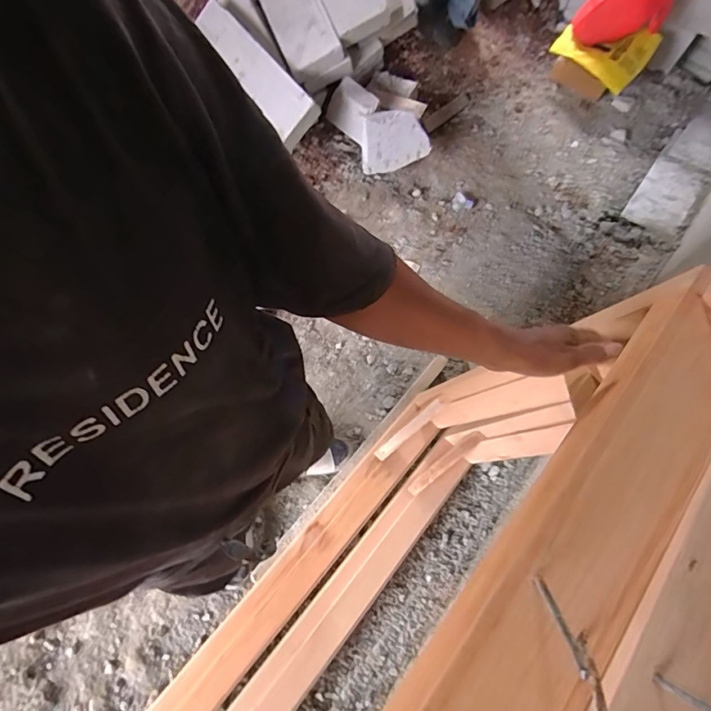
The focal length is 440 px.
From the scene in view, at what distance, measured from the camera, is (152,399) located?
0.228 meters

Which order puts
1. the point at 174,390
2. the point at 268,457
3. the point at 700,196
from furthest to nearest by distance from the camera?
the point at 700,196 > the point at 268,457 > the point at 174,390

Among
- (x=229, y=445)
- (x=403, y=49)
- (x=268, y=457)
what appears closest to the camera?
(x=229, y=445)

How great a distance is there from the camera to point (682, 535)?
0.387 m

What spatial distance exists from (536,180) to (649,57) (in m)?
0.790

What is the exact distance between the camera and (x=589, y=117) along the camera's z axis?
1939mm

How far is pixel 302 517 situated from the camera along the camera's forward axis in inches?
45.14

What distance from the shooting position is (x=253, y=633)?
103.2 centimetres

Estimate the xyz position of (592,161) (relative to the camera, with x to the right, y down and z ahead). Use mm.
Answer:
(993, -814, 1829)

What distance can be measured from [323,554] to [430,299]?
882mm

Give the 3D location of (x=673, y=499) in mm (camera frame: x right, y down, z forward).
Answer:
(291, 132, 399)

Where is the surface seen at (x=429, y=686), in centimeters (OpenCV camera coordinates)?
(5.5, 24.8, 32.6)

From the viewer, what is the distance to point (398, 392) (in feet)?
4.447

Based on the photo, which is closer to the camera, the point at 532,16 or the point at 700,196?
the point at 700,196

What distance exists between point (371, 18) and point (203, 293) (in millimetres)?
1671

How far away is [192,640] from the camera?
3.489 ft

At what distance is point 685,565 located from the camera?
0.377m

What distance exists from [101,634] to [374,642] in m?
0.675

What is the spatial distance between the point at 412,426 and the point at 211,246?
3.209 ft

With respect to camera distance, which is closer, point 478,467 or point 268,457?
point 268,457

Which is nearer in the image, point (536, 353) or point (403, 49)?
point (536, 353)

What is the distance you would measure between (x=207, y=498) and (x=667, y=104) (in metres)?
2.574

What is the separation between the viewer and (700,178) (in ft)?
5.729
